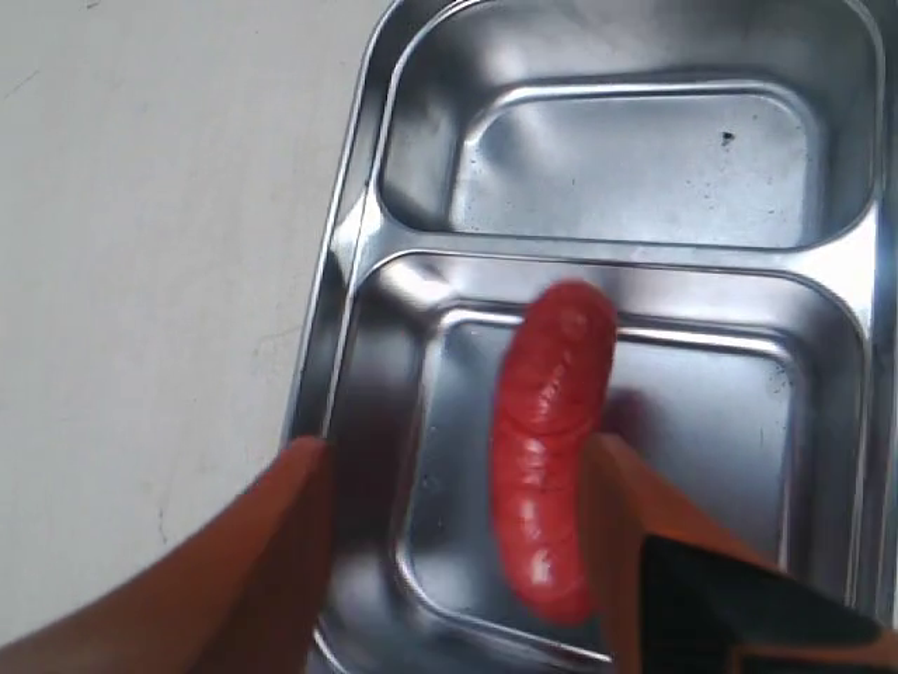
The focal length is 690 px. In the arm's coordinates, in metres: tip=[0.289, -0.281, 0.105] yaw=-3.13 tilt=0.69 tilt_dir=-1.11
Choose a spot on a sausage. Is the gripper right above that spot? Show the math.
Sausage: at (550, 445)
Going straight down, the gripper lands at: (530, 488)
Error right in the image ≈ 0.005 m
Error up in the image ≈ 0.011 m
Image right, in the arm's axes = (cos(yaw), sin(yaw)) = (cos(-3.13), sin(-3.13)) = (-1.000, -0.012)
Image up, in the arm's axes = (-sin(yaw), cos(yaw)) = (0.012, -1.000)
Move = error right × image right + error up × image up = 0.005 × (-1.000, -0.012) + 0.011 × (0.012, -1.000) = (-0.005, -0.011) m
Goal = tip + move = (0.289, -0.281) + (-0.005, -0.011) = (0.284, -0.292) m
Distance to move = √((-0.005)² + (-0.011)²) = 0.012 m
Lined up (within 0.02 m)? 0.012 < 0.02, so yes
